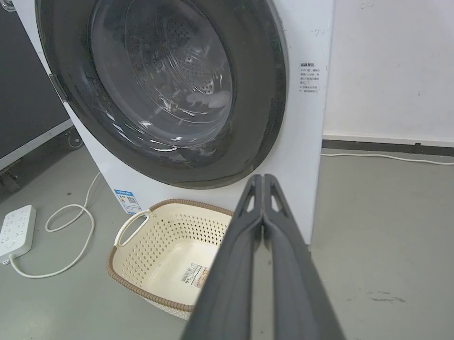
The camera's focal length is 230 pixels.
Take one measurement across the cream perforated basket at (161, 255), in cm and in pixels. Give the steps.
True size ≈ 25.4 cm
Opposite edges: (143, 298), (185, 200)
Size in pixels = √((185 - 143)² + (298 - 200)²) = 107 px
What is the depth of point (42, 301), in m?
0.583
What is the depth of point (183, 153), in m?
0.503
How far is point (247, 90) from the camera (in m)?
0.371
